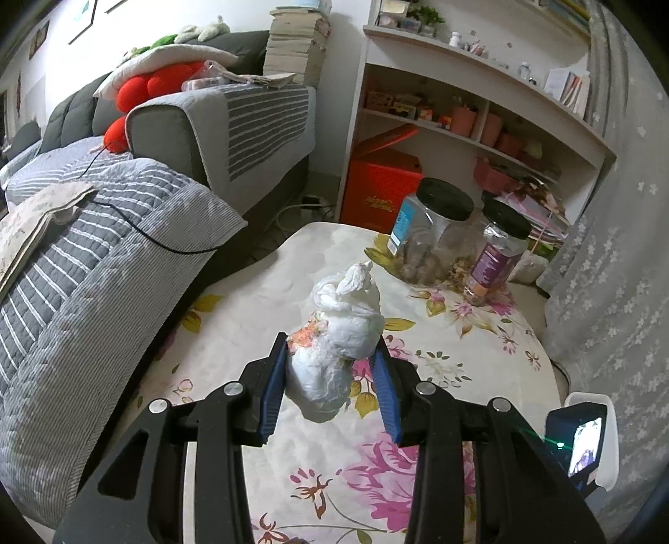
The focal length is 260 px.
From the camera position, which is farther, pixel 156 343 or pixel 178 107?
pixel 178 107

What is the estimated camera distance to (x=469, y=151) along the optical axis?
0.991 m

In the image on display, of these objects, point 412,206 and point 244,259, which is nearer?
point 412,206

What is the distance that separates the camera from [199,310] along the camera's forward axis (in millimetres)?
334

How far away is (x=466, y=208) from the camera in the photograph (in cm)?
32.4

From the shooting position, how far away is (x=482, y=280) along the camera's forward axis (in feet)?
1.230

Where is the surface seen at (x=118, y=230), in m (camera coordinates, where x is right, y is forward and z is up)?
(-0.273, 0.245, 0.060)

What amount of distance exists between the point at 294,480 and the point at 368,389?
138 millimetres

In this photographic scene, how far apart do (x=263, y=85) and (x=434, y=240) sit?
556 mm

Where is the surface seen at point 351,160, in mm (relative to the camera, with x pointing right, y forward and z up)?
(74, 820, 400)

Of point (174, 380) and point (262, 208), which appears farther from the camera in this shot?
point (262, 208)

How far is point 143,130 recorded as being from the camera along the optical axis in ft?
1.138

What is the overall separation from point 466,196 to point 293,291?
0.313 m

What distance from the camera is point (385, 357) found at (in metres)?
0.093

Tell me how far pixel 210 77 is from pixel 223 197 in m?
0.347

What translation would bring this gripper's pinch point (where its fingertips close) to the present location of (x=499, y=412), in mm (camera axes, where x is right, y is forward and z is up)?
(51, -75, -5)

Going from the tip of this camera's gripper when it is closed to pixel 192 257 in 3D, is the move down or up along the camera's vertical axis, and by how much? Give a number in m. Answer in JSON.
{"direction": "up", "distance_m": 0.063}

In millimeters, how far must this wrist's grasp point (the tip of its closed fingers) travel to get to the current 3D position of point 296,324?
218

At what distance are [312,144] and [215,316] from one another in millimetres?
899

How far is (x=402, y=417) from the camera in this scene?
0.065m

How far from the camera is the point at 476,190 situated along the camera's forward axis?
3.626 ft

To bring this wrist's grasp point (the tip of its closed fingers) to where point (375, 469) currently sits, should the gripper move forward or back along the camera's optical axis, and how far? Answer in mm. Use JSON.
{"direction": "forward", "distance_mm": 82}

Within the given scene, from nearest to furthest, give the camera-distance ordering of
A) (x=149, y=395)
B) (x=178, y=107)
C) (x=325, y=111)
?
(x=149, y=395) < (x=178, y=107) < (x=325, y=111)

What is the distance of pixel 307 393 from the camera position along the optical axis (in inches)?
3.67

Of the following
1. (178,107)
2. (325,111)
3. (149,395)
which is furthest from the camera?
(325,111)

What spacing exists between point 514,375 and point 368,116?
3.669ft

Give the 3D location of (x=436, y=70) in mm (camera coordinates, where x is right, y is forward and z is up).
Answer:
(310, 518, 600)
